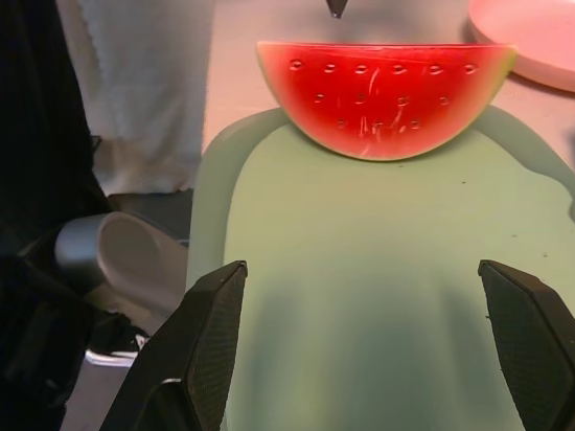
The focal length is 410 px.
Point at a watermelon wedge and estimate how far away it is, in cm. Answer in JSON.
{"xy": [370, 101], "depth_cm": 22.6}
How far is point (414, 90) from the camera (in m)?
0.220
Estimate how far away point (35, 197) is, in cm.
42.8
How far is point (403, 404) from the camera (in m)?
0.159
